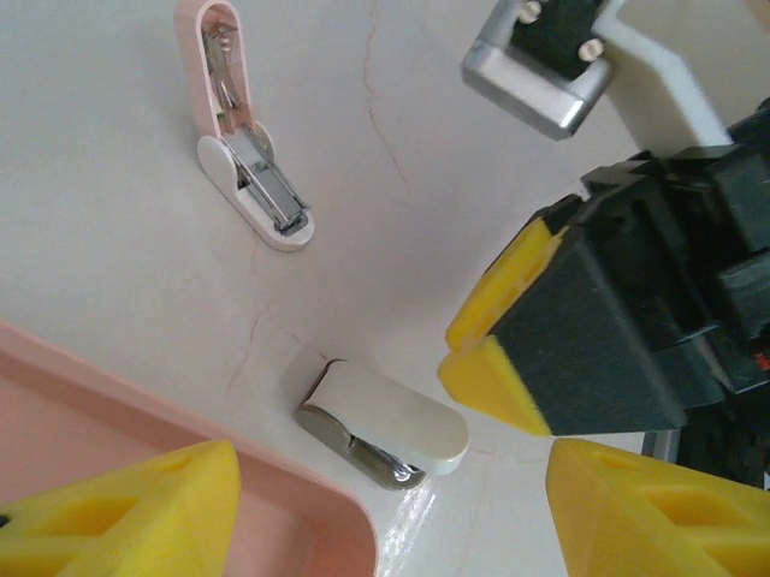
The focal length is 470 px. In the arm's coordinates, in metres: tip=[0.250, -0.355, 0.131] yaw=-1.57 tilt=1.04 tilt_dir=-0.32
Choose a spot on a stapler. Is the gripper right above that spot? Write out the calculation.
Stapler: pixel (247, 158)
Spot straight below the gripper: (259, 505)
Gap right in the picture: about -0.030 m
Gap up in the picture: about 0.145 m
Picture right, in the arm's axes = (cos(yaw), sin(yaw)) = (cos(-1.57), sin(-1.57)) = (0.001, -1.000)
Picture up, in the arm's axes = (-sin(yaw), cos(yaw)) = (1.000, 0.001)
Move = gap right * picture right + gap up * picture up = -0.030 * (0.001, -1.000) + 0.145 * (1.000, 0.001) = (0.145, 0.030) m
Goal = tip + move = (0.250, -0.355) + (0.145, 0.030) = (0.395, -0.325) m
Distance to move = sqrt(0.145^2 + 0.030^2) = 0.148 m
Lined up (within 0.02 m)? 0.148 >= 0.02, so no
